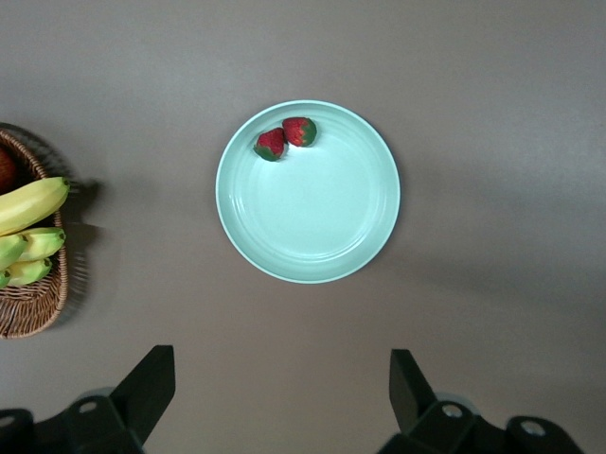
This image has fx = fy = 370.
What 3D move, in the hand's own frame, puts the fingertips on the plate at x=310, y=215 (cm)? A rough figure will do. Reply in plain English.
=> 1 cm right, 6 cm up and 26 cm forward from the fingertips.
Tell me the along-axis distance from the gripper's tips to the small red strawberry at x=299, y=128. In cm, please. A rough figure will do. Tell me briefly.
=> Roughly 22 cm ahead of the tips.
In the wrist view, how should the gripper be shifted to sit in line with the small red strawberry at x=299, y=128 (cm)? A rough figure will do. Answer in a sentence.
=> Translate 0 cm right and 15 cm up.
